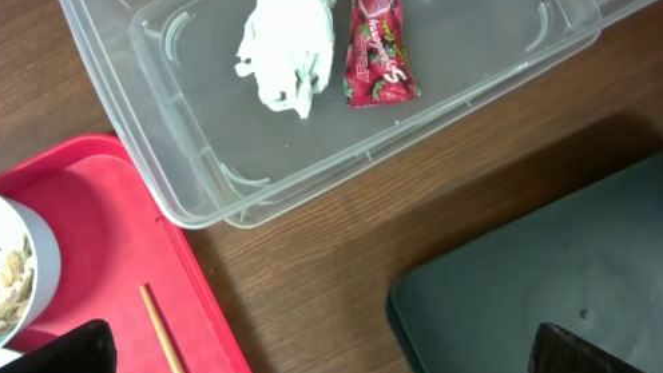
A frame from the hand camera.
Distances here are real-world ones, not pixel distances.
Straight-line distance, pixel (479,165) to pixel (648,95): 5.5 inches.
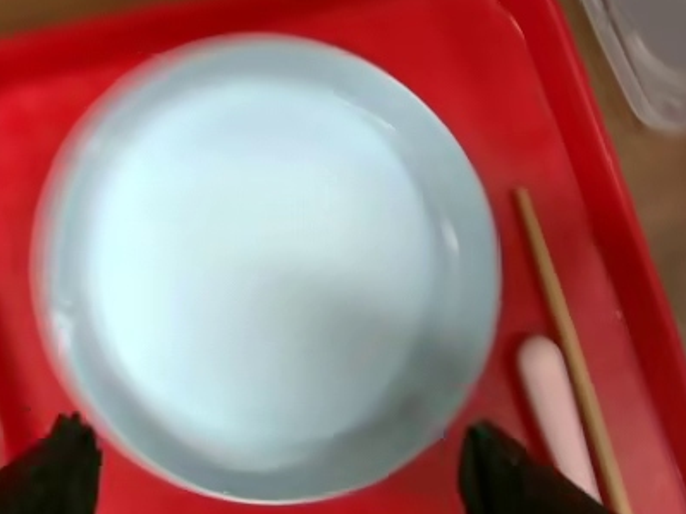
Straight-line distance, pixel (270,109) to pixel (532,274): 5.8 inches.
